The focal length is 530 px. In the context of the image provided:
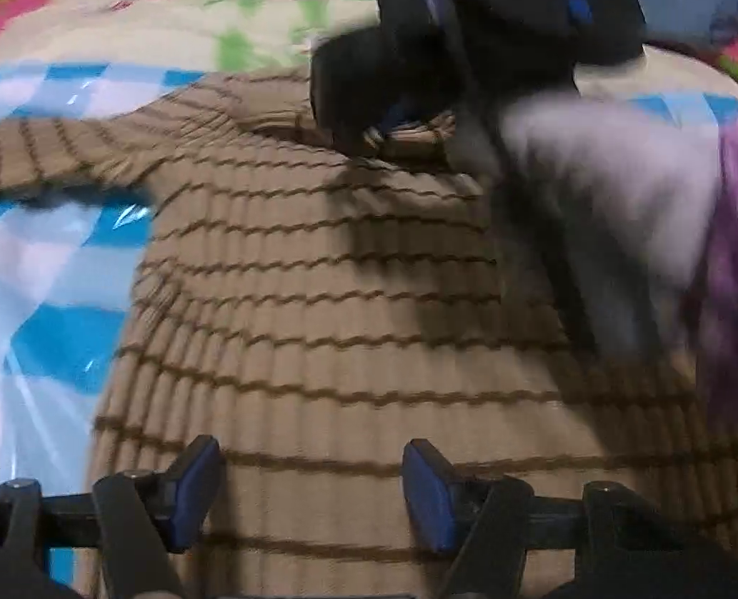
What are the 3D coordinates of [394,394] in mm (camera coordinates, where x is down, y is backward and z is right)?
(34, -188, 9)

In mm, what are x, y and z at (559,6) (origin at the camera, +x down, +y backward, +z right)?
(-96, -148, 65)

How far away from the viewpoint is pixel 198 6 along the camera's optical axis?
0.535 metres

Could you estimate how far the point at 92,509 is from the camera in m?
0.083

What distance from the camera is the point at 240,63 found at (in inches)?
17.61

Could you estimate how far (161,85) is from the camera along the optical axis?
395mm

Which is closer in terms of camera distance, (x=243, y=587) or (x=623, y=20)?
(x=243, y=587)

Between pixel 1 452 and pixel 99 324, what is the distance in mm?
73

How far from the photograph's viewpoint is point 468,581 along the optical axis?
0.066 meters

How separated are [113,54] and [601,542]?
523 mm

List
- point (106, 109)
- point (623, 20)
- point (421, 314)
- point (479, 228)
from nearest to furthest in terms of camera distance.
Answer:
1. point (623, 20)
2. point (421, 314)
3. point (479, 228)
4. point (106, 109)

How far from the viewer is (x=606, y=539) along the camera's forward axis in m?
0.073

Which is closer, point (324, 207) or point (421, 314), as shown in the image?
point (421, 314)

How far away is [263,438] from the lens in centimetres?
16.7

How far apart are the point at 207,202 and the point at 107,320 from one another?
0.290 feet

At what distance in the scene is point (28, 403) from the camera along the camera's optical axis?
0.518 ft

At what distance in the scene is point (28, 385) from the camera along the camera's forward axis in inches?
6.43

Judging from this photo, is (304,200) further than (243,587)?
Yes

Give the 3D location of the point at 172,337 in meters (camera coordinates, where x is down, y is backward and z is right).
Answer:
(0.014, -0.186, -0.072)

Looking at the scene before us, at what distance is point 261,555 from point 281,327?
9.3 centimetres

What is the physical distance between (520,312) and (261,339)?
0.110 metres

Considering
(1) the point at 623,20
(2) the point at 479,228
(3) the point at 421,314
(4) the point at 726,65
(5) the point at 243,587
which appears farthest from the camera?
(4) the point at 726,65

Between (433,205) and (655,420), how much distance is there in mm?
154
